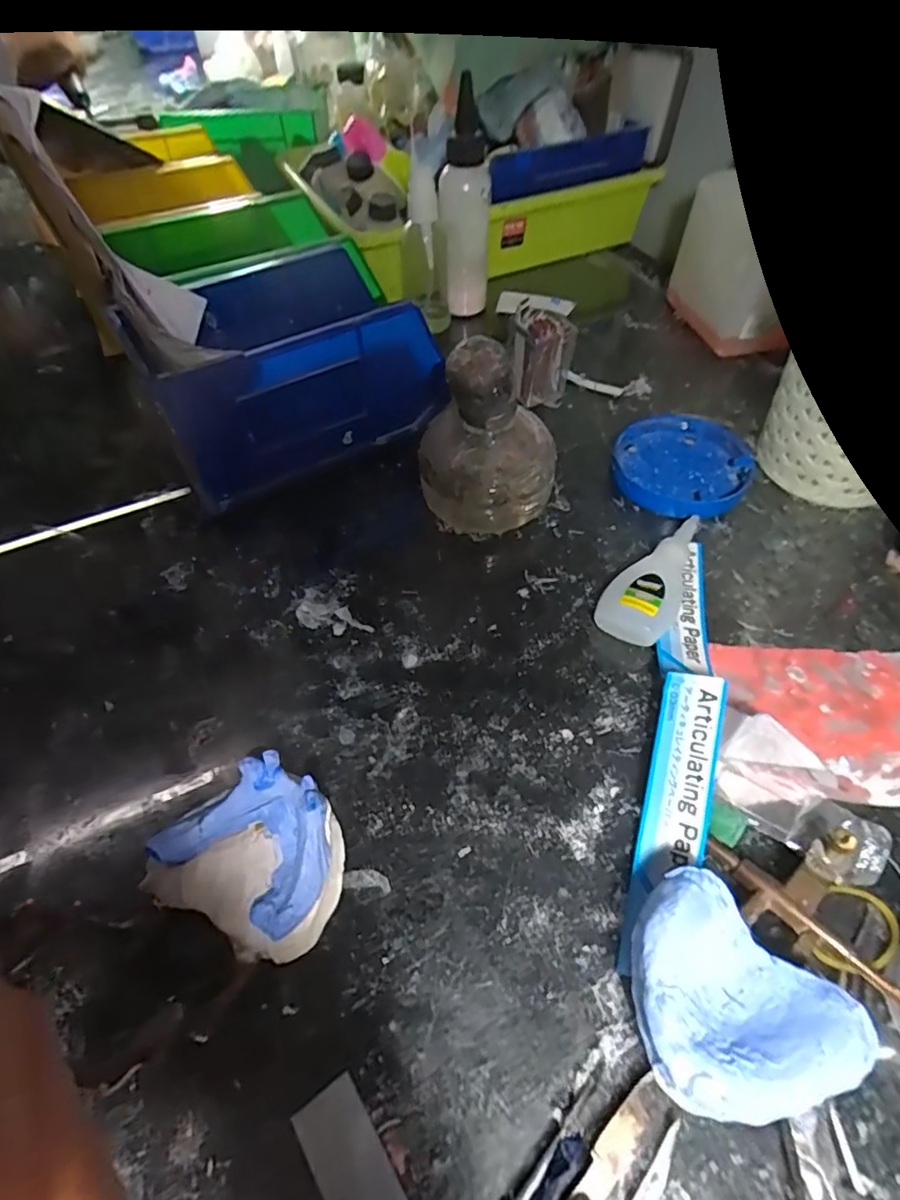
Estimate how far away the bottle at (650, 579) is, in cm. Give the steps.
Edge pixels: (699, 520), (597, 627)
Actual size ≈ 7.6 cm
Size in pixels = √((699 − 597)² + (627 − 520)²) = 148 px
Focal length ≈ 600 px
Depth = focal length × actual size ÷ size in pixels = 600 × 7.6 ÷ 148 = 30.8 cm
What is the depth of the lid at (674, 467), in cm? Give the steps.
Edge pixels: (611, 467), (756, 467)
Actual size ≈ 9.0 cm
Size in pixels = 756 − 611 = 145 px
Depth = focal length × actual size ÷ size in pixels = 600 × 9.0 ÷ 145 = 37.2 cm
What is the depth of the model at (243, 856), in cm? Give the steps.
Edge pixels: (155, 834), (310, 951)
Actual size ≈ 7.4 cm
Size in pixels = √((310 − 155)² + (951 − 834)²) = 194 px
Depth = focal length × actual size ÷ size in pixels = 600 × 7.4 ÷ 194 = 22.9 cm
